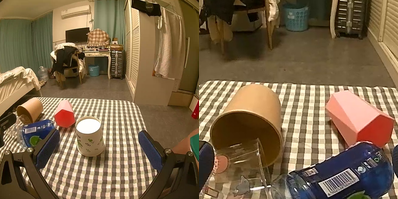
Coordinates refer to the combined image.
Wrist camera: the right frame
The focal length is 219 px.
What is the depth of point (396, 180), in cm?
23.9
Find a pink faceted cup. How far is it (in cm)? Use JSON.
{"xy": [358, 119], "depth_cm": 26.5}
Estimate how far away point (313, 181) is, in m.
0.172
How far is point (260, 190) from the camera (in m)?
0.183
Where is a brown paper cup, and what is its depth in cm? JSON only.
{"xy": [251, 122], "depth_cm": 25.9}
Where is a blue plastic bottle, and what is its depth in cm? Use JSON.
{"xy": [336, 190], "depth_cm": 16.6}
